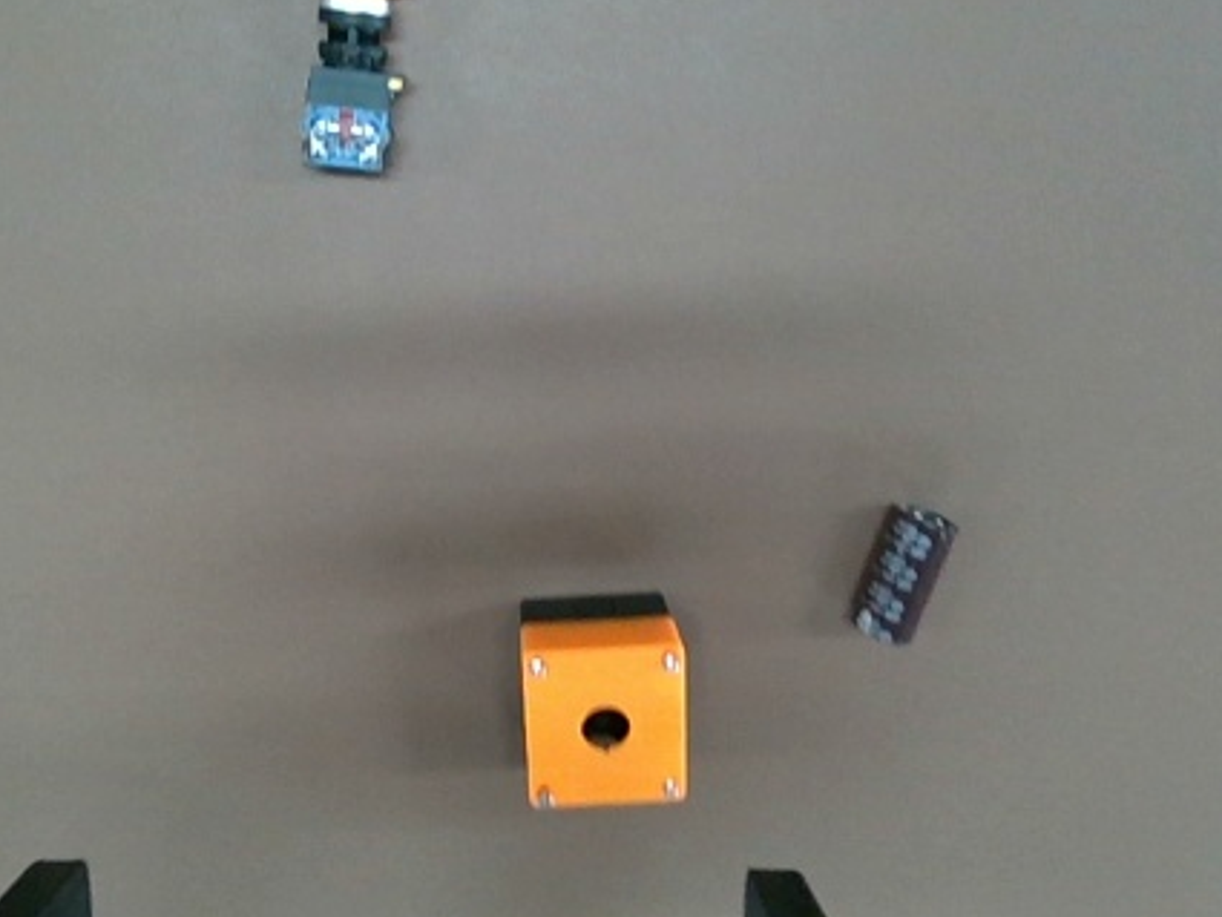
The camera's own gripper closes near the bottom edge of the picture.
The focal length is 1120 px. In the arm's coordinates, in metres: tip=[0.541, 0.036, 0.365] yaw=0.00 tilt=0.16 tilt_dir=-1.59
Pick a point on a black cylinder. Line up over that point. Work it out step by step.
Black cylinder: pixel (904, 576)
Spot straight below the gripper: (472, 406)
Offset right in the image ≈ 0.202 m
Offset up in the image ≈ -0.079 m
Image right, in the arm's axes = (cos(yaw), sin(yaw)) = (cos(0.00), sin(0.00)) = (1.000, 0.000)
Image up, in the arm's axes = (-sin(yaw), cos(yaw)) = (0.000, 1.000)
Move = offset right * image right + offset up * image up = 0.202 * (1.000, 0.000) + (-0.079) * (0.000, 1.000) = (0.202, -0.079) m
Target = tip + move = (0.541, 0.036) + (0.202, -0.079) = (0.743, -0.043) m
Distance to move = sqrt(0.202^2 + (-0.079)^2) = 0.217 m
Lined up before moving (within 0.02 m)? 0.217 >= 0.02, so no
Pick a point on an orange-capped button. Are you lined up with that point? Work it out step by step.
Orange-capped button: pixel (355, 70)
Spot straight below the gripper: (472, 406)
Offset right in the image ≈ -0.045 m
Offset up in the image ≈ 0.145 m
Image right, in the arm's axes = (cos(yaw), sin(yaw)) = (cos(0.00), sin(0.00)) = (1.000, 0.000)
Image up, in the arm's axes = (-sin(yaw), cos(yaw)) = (0.000, 1.000)
Move = offset right * image right + offset up * image up = -0.045 * (1.000, 0.000) + 0.145 * (0.000, 1.000) = (-0.045, 0.145) m
Target = tip + move = (0.541, 0.036) + (-0.045, 0.145) = (0.496, 0.181) m
Distance to move = sqrt((-0.045)^2 + 0.145^2) = 0.152 m
Lined up (within 0.02 m)? 0.152 >= 0.02, so no
